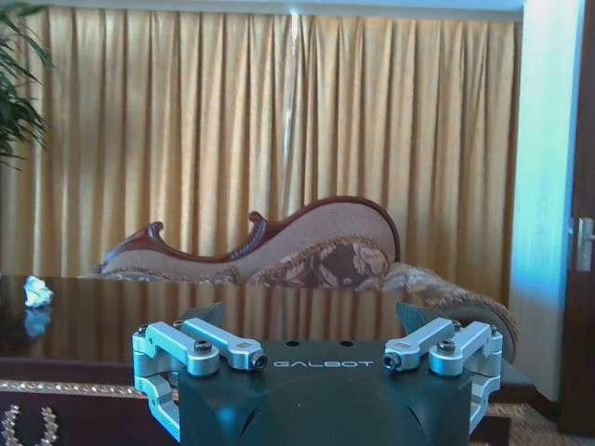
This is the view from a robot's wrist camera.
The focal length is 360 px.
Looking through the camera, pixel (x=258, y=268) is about 1961mm away.
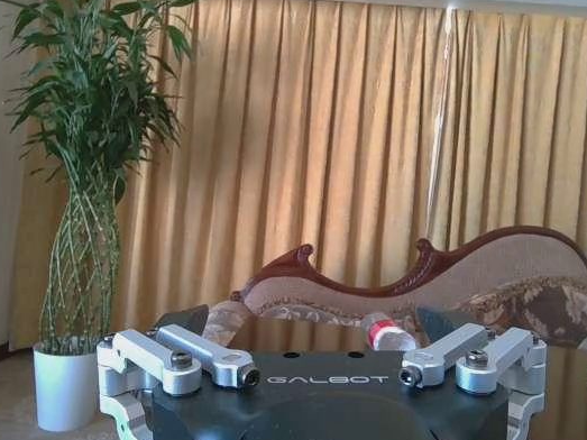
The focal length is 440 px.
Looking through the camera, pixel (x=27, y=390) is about 2297mm away.
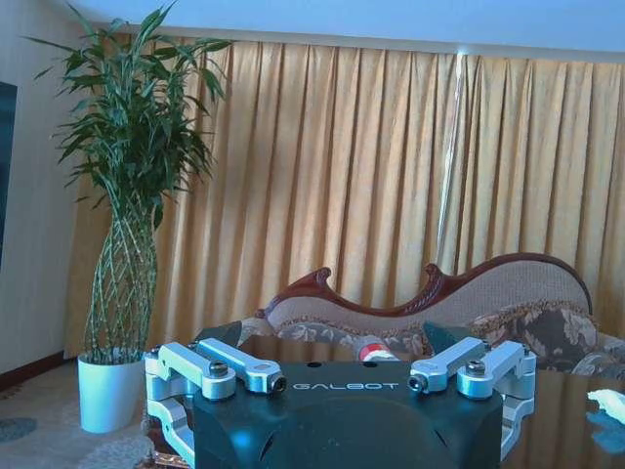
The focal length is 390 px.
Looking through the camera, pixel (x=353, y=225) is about 2551mm away.
